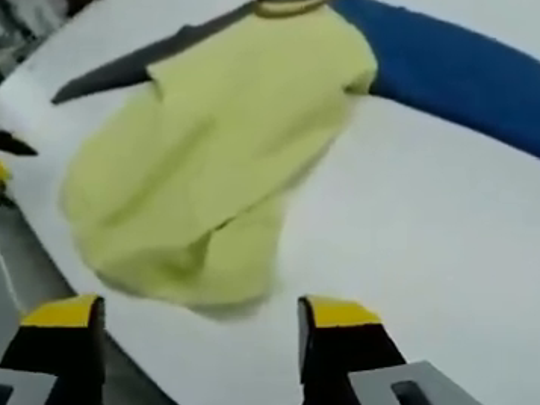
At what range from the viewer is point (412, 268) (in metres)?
0.169

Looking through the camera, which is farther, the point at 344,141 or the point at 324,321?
the point at 344,141

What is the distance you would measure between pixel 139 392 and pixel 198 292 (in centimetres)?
8.5

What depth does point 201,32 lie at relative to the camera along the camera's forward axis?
0.439 m

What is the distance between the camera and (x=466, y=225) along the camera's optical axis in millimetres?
168

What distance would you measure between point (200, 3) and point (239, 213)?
0.529 meters

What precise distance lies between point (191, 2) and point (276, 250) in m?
0.612

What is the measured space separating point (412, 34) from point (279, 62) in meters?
0.145

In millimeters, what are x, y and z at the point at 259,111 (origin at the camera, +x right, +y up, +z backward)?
(-8, 76, -260)

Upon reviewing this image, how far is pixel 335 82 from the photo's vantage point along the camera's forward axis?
0.804 feet

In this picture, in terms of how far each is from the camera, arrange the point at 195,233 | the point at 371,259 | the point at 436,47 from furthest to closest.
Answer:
the point at 436,47 > the point at 195,233 > the point at 371,259

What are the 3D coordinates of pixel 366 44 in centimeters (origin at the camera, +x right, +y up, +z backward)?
(10.3, 14.9, -28.1)

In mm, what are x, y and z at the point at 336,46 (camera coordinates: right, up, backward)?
(72, 151, -289)

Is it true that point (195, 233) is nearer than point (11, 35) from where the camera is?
Yes

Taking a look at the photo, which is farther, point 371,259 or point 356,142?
point 356,142

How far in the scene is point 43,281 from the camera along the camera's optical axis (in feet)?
0.907

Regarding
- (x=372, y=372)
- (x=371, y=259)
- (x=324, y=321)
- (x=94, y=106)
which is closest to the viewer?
(x=372, y=372)

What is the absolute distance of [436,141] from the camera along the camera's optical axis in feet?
0.673

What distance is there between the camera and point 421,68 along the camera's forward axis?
0.791 feet

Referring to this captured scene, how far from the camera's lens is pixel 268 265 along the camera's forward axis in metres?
0.194

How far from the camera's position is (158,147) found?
0.282m

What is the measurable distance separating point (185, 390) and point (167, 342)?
0.120 feet

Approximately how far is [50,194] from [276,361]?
344 mm
